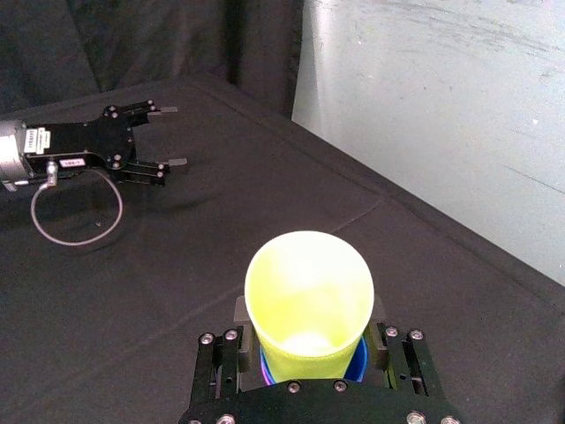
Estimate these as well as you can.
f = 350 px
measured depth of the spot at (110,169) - 0.339m
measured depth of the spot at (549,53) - 0.502m
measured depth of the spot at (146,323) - 0.321m
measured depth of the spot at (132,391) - 0.276m
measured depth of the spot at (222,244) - 0.399m
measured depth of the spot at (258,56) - 0.825m
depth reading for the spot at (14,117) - 0.635m
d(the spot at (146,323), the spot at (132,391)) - 0.062m
